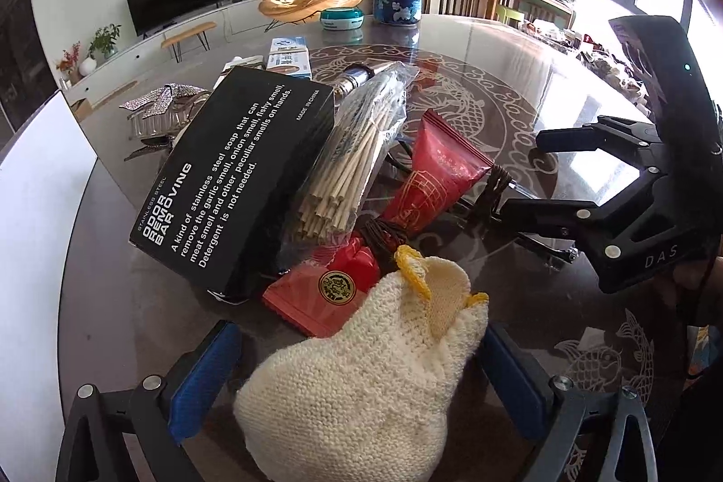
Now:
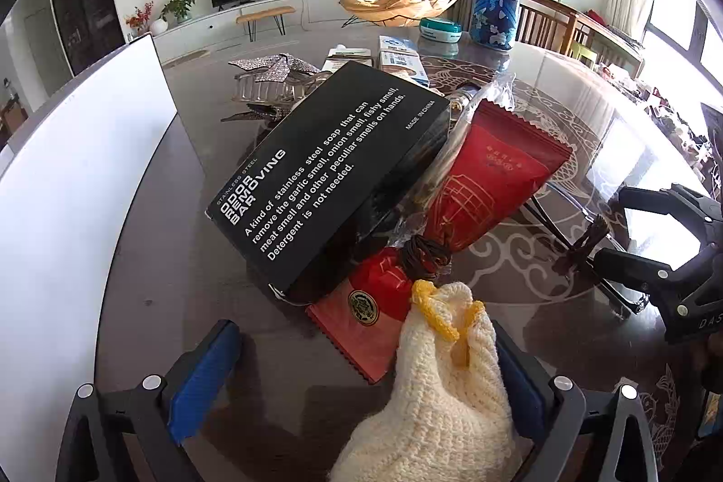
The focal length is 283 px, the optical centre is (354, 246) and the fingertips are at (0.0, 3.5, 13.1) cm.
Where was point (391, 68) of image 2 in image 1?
[277, 69]
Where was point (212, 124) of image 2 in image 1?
[125, 162]
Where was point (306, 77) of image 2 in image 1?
[188, 102]
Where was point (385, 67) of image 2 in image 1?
[271, 69]
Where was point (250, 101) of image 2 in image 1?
[145, 136]
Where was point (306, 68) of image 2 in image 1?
[191, 92]
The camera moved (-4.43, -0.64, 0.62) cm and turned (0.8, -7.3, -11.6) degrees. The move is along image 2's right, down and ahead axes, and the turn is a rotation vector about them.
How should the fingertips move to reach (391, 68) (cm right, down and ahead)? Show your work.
Match in image 1: (277, 69)
Lens distortion: too large to triangulate
Depth by eye ~ 21.6 cm
Right of the camera ~ 3.3 cm
Down from the camera ~ -15.9 cm
From the fingertips = (right, down, depth) - fingertips = (3.3, -15.9, 21.6) - (0.0, 3.5, 13.1) = (3.3, -19.4, 8.5) cm
If I closed now, would that point be between the fingertips? no
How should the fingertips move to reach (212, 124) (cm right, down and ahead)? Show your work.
Match in image 1: (125, 162)
Lens distortion: too large to triangulate
Depth by eye ~ 22.1 cm
Right of the camera ~ -13.2 cm
Down from the camera ~ -11.3 cm
From the fingertips = (right, down, depth) - fingertips = (-13.2, -11.3, 22.1) - (0.0, 3.5, 13.1) = (-13.2, -14.8, 9.0) cm
If I closed now, would that point be between the fingertips? no
